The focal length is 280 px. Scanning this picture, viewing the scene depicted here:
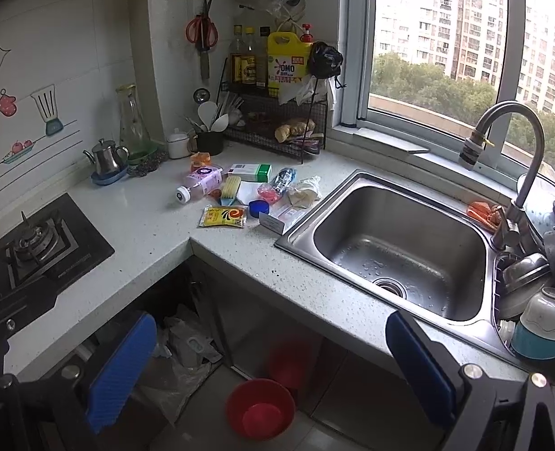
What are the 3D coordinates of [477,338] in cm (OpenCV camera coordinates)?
(33.1, 18.2, 33.1)

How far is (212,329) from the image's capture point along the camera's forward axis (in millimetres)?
807

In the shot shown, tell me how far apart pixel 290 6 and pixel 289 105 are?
0.336 metres

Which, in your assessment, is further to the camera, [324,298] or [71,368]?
[324,298]

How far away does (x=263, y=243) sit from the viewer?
516 millimetres

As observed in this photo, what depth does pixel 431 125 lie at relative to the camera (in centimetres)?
72.6

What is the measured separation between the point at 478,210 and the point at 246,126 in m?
0.765

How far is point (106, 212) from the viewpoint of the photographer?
59.0 cm

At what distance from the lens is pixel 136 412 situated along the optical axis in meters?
0.669

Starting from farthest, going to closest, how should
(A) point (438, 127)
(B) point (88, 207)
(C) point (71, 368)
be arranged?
(A) point (438, 127), (B) point (88, 207), (C) point (71, 368)

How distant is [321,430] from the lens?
800mm

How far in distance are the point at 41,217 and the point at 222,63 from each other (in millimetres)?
758

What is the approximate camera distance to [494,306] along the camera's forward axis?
38.3cm

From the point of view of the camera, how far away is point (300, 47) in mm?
648

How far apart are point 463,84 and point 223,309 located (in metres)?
0.927

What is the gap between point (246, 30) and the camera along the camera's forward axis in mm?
711

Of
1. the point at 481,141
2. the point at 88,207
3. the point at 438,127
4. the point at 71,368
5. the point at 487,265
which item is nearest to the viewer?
the point at 71,368

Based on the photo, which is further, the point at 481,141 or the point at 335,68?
the point at 335,68

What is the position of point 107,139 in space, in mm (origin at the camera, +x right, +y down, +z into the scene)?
(-571, -295, 763)

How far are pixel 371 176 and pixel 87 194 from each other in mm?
829

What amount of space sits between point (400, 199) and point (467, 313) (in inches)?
13.90

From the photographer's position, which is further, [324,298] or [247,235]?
[247,235]

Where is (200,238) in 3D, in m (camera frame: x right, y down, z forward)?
(-0.151, 0.026, 0.521)
